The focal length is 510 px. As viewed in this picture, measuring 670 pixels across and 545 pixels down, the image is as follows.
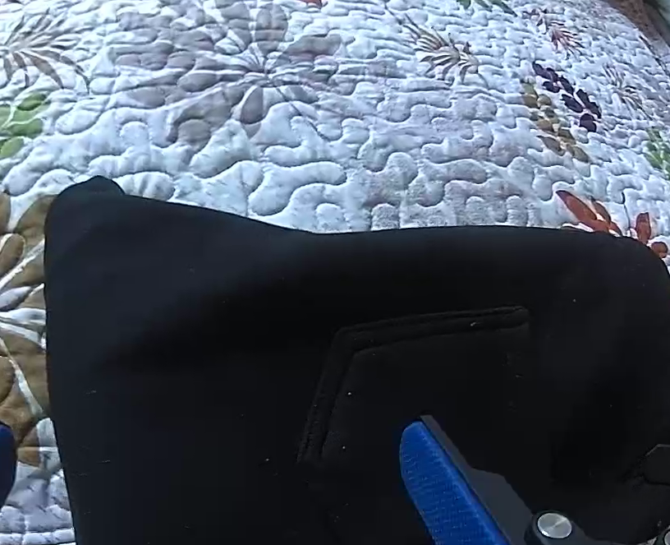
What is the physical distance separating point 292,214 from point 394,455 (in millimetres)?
139

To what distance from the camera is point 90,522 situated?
125 mm

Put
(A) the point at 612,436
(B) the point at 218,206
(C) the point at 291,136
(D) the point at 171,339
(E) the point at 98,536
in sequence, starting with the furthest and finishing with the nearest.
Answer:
(C) the point at 291,136 > (B) the point at 218,206 > (A) the point at 612,436 > (D) the point at 171,339 > (E) the point at 98,536

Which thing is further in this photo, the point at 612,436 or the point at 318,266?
the point at 612,436

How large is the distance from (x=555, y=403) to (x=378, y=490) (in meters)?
0.088

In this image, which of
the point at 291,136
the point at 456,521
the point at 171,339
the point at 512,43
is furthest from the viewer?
the point at 512,43

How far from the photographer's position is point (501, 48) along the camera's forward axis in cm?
43.5

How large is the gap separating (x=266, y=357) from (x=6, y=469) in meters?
0.092

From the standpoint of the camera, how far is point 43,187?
0.727 feet

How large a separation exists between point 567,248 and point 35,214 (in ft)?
0.855

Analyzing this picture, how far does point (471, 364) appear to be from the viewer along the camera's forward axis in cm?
18.9

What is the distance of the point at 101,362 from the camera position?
14.9cm

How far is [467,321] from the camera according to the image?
0.643ft

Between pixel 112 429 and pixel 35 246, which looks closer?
pixel 112 429

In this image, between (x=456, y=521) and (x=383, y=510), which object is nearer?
(x=456, y=521)

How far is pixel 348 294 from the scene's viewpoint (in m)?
0.180

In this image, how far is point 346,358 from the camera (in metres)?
0.174

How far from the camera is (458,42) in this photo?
0.414m

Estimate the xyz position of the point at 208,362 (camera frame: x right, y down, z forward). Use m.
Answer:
(-0.040, 0.029, 0.158)

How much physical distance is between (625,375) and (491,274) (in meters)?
0.088

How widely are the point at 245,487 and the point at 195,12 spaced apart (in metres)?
0.321

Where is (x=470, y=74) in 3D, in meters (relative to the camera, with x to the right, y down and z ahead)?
(0.120, -0.160, 0.387)

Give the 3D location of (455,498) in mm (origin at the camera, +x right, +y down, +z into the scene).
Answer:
(26, 43, 91)
